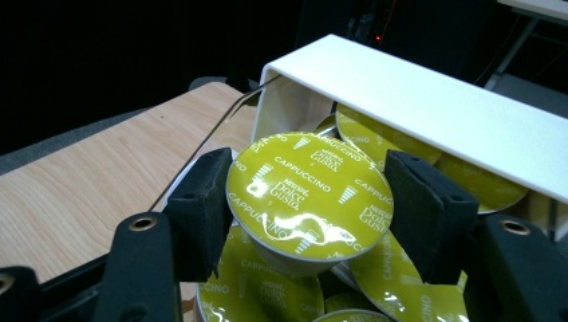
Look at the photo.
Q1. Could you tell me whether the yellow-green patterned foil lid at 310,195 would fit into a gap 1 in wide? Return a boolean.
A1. False

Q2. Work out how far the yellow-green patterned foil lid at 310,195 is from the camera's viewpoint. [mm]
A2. 83 mm.

